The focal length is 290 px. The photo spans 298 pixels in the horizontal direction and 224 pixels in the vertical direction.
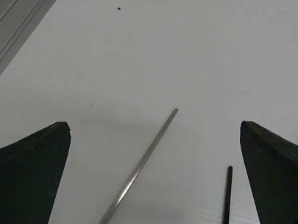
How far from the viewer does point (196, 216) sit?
224mm

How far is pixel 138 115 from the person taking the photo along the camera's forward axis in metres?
0.273

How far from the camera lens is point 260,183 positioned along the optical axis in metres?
0.121

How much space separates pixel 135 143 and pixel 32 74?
0.133 meters

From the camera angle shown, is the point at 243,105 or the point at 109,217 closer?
the point at 109,217

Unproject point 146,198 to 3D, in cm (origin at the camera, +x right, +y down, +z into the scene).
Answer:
(-0.1, 6.8, 23.2)

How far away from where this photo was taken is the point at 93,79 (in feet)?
0.973

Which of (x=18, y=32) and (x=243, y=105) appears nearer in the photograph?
(x=243, y=105)

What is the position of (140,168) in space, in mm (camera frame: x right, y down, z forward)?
(-7, 47, 245)

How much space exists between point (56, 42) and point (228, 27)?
0.668 feet

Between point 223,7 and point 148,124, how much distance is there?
200 mm

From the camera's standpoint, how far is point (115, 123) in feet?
0.882

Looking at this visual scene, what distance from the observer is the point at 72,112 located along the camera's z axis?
0.275m

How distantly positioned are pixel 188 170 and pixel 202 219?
1.57 inches

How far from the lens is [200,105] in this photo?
27.9cm

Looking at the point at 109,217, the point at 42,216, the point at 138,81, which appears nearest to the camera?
the point at 42,216

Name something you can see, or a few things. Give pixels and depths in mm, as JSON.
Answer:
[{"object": "silvery chopstick", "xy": [128, 184], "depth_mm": 238}, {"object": "dark chopstick", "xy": [226, 217], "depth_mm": 223}]

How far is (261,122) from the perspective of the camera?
0.270 m
